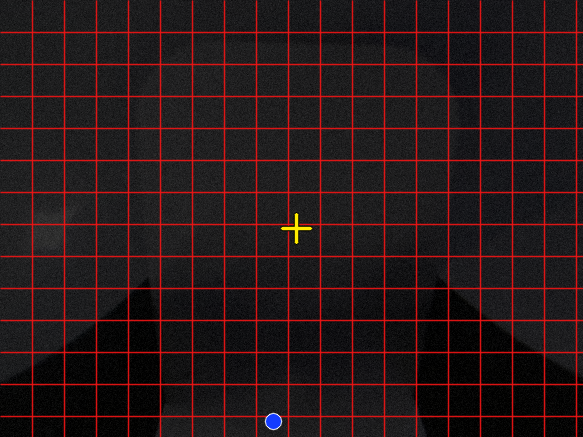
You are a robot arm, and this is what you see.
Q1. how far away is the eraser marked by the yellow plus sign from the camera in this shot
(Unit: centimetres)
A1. about 9.1 cm

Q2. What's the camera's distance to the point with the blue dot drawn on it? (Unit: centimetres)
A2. about 10.9 cm

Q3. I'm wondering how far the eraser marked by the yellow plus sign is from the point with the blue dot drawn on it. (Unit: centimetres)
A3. about 5.2 cm

